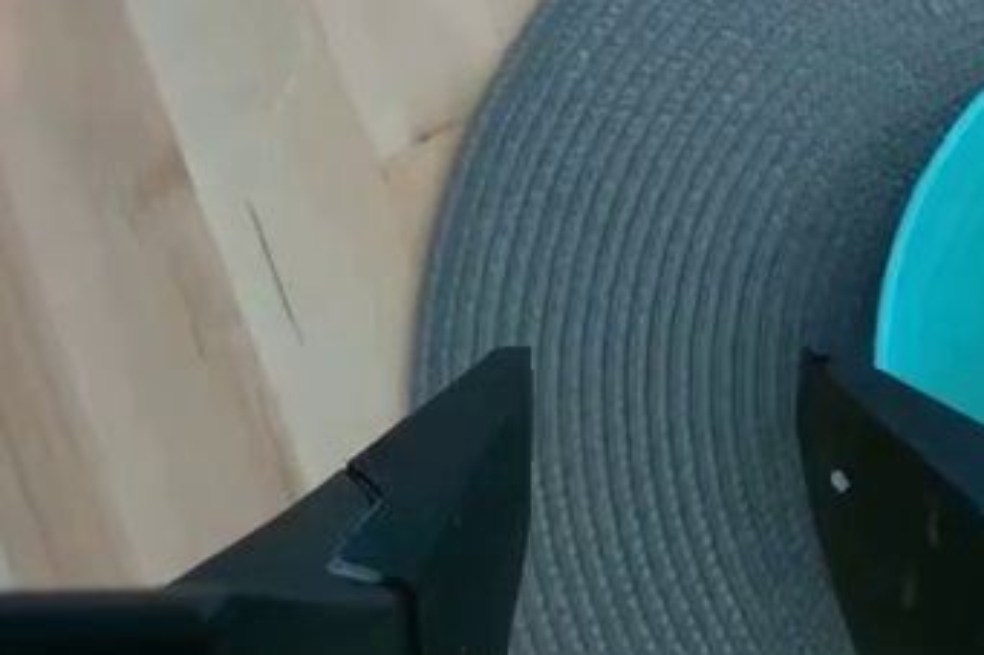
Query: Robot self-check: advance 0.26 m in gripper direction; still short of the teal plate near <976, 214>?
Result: No.
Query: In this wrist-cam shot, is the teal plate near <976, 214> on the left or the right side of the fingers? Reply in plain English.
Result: Relative to the end effector, the teal plate near <976, 214> falls on the right.
